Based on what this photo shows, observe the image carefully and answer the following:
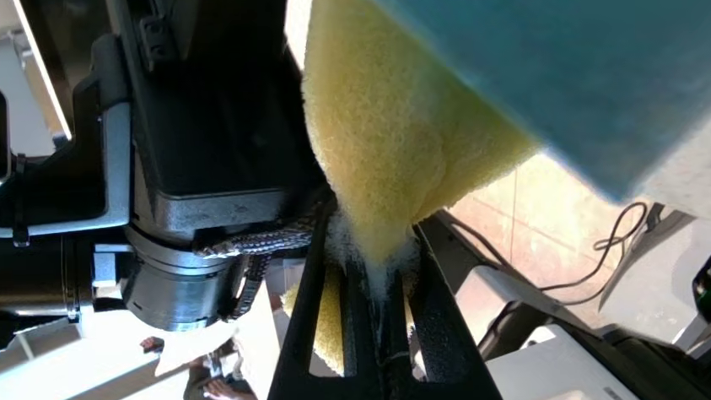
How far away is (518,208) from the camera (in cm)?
167.7

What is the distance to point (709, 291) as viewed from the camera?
101.3 centimetres

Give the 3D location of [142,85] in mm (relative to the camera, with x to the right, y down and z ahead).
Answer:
(-67, -36, 167)

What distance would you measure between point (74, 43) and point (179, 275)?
1159 mm

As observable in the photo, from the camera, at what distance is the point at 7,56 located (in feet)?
4.63

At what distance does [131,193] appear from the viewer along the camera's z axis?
0.19m

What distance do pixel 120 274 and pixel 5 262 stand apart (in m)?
0.04

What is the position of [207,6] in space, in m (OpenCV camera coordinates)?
(-0.042, -0.054, 0.151)

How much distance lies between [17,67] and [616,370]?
1575 mm

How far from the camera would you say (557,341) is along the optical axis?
487 millimetres

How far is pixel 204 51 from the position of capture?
6.47 inches

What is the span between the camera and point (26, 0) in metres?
1.06

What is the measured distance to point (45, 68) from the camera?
114.1 cm

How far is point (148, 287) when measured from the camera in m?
0.22

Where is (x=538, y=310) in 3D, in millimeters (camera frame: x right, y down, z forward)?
(171, 104, 521)
